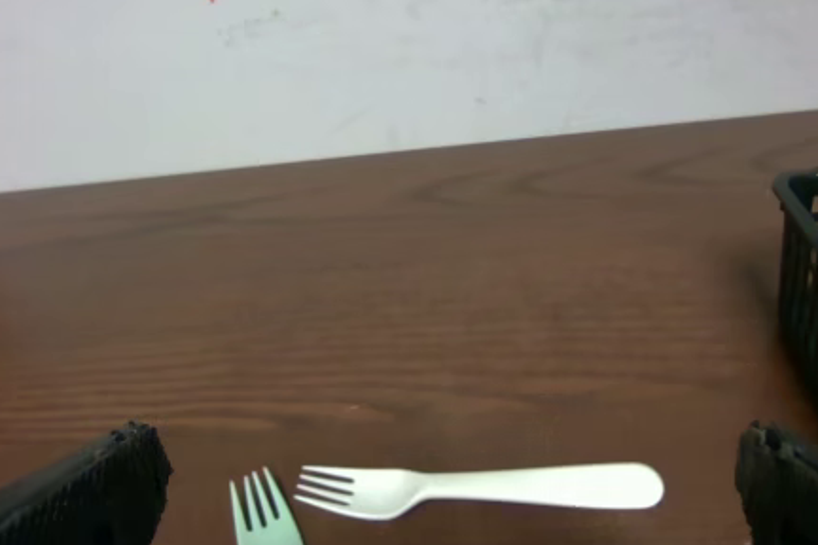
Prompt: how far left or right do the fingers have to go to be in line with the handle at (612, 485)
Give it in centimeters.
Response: 7.4 to the right

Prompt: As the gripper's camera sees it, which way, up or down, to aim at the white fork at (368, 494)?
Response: down

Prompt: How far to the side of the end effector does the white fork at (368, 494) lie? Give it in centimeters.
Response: 3.5 to the left

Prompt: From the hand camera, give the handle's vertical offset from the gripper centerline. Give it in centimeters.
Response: 14.4 down

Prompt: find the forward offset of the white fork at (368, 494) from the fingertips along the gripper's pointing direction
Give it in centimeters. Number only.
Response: 12.9

